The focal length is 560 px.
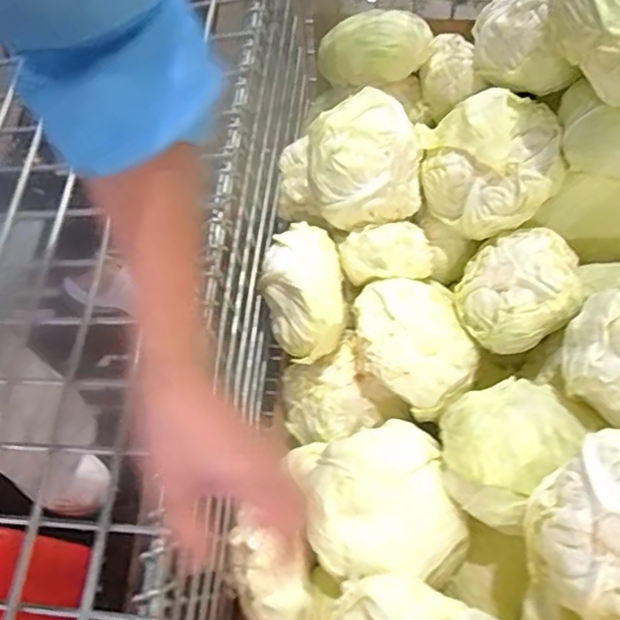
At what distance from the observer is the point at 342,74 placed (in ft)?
2.393

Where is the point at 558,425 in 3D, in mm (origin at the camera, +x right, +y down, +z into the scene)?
(255, 119, 570)

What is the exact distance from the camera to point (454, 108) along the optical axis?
704mm

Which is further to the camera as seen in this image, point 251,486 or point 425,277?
point 425,277

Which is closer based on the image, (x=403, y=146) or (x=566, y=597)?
(x=566, y=597)

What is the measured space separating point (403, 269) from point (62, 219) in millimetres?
388

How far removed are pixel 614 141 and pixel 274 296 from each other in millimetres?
410

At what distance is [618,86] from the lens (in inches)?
21.73

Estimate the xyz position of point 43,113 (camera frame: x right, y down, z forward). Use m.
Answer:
(-0.158, -0.116, 0.340)

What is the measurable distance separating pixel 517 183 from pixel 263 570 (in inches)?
20.01

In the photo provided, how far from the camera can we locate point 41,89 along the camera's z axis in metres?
0.330

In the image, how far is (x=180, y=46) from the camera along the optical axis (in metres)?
0.317

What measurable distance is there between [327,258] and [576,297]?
29.0 cm

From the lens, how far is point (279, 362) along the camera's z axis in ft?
2.786

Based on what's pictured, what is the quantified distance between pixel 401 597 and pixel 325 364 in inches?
11.60

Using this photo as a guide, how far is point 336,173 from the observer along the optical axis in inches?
26.43

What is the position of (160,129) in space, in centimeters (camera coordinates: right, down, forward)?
(-8.4, -10.1, 32.2)

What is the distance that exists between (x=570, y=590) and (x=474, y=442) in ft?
0.525

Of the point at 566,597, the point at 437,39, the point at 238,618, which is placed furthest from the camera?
the point at 437,39

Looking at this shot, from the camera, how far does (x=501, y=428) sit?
1.915ft

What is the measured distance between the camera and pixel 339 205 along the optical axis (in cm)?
68.5

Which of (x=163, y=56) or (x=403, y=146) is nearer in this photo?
(x=163, y=56)

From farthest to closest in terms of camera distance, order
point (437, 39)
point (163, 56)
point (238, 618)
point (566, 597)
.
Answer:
point (437, 39) → point (238, 618) → point (566, 597) → point (163, 56)
